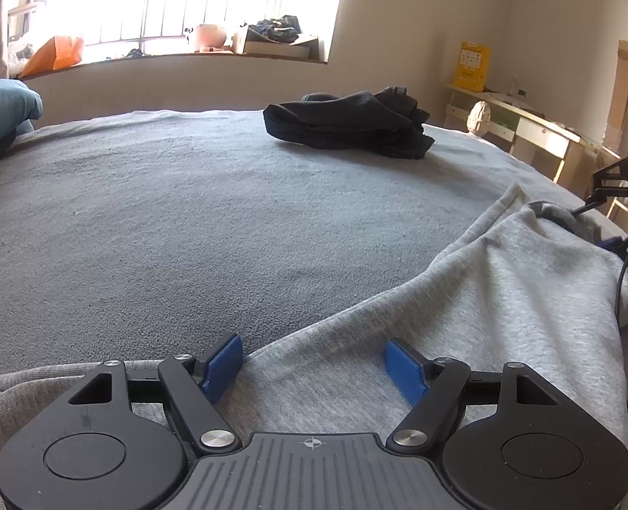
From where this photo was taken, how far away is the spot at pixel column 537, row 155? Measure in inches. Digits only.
47.3
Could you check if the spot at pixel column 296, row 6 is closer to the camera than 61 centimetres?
Nope.
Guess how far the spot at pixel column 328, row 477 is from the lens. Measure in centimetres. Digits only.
5.0
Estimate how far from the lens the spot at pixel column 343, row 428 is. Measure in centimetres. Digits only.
11.2
